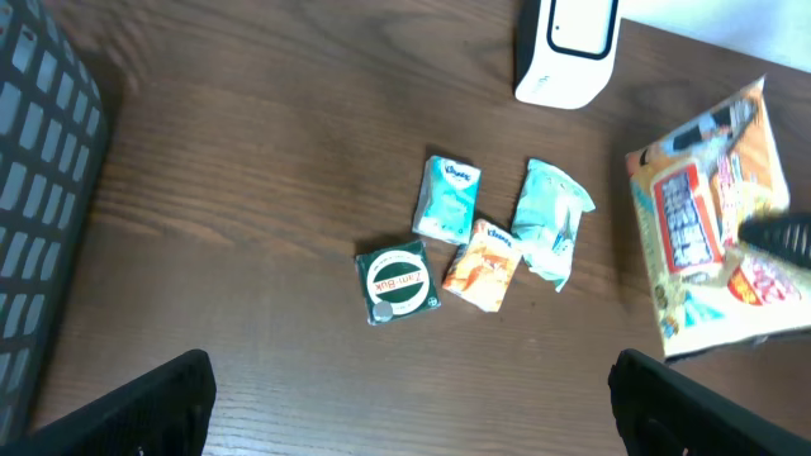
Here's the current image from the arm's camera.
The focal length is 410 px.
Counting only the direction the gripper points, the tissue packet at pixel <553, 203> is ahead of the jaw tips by 29.9 cm.
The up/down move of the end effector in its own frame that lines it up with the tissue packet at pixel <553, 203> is 8.1 cm down.
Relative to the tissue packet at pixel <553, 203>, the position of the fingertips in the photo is lower.
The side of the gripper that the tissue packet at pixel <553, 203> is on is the right.
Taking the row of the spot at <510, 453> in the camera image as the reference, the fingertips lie above it.
